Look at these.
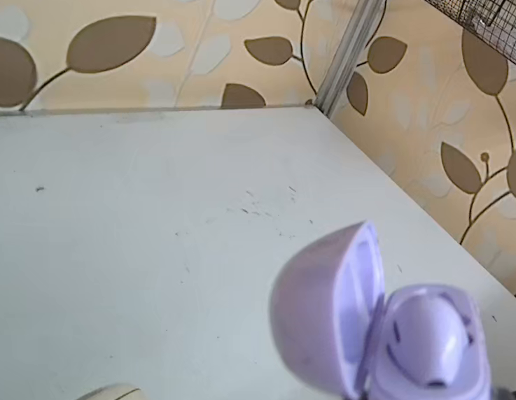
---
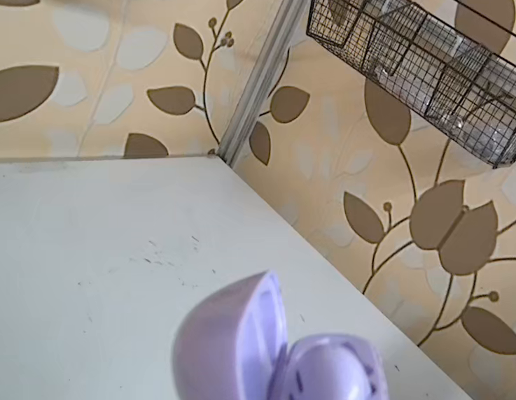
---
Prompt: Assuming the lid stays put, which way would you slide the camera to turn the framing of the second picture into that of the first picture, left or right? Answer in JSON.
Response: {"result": "left"}

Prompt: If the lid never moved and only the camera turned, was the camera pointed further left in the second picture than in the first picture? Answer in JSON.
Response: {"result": "no"}

